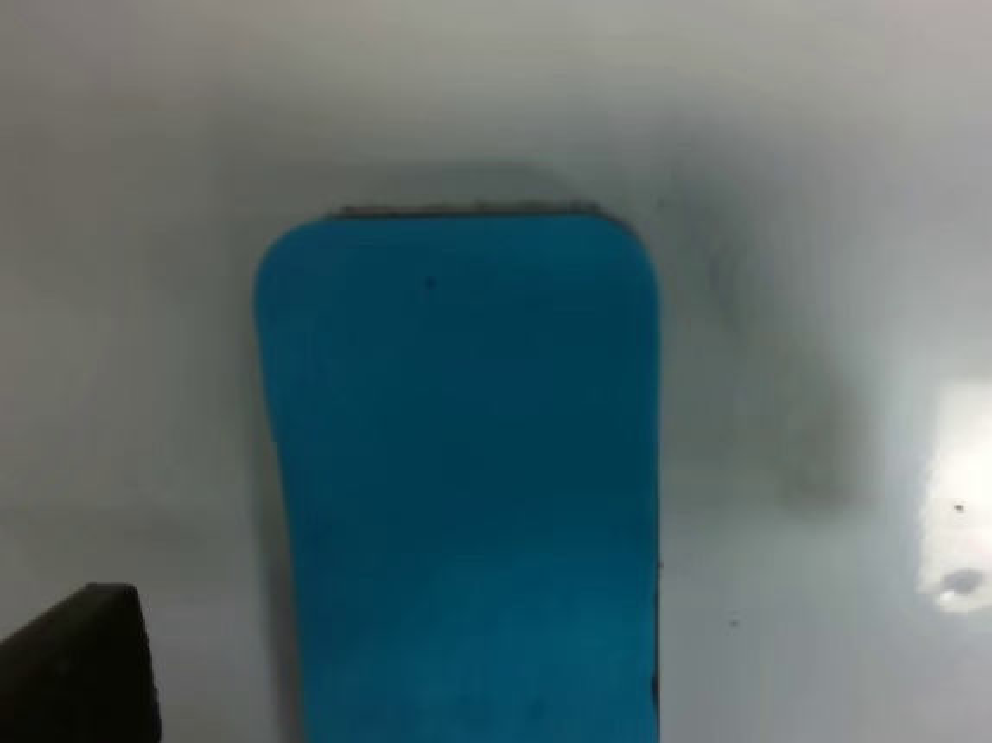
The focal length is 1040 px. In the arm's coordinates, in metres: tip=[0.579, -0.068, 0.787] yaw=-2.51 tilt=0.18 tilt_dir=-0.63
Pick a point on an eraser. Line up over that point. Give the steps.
Eraser: at (469, 520)
Going straight down, the gripper lands at: (592, 608)
Gap right in the image ~ -0.016 m
Gap up in the image ~ 0.013 m
Image right, in the arm's axes = (cos(yaw), sin(yaw)) = (cos(-2.51), sin(-2.51)) = (-0.807, -0.590)
Image up, in the arm's axes = (-sin(yaw), cos(yaw)) = (0.590, -0.807)
Move = gap right * image right + gap up * image up = -0.016 * (-0.807, -0.590) + 0.013 * (0.590, -0.807) = (0.021, -0.001) m
New position = tip + move = (0.579, -0.068) + (0.021, -0.001) = (0.600, -0.069) m
Length of the move = sqrt(0.021**2 + (-0.001)**2) = 0.021 m
Already lined up (within 0.02 m)? 0.021 >= 0.02, so no
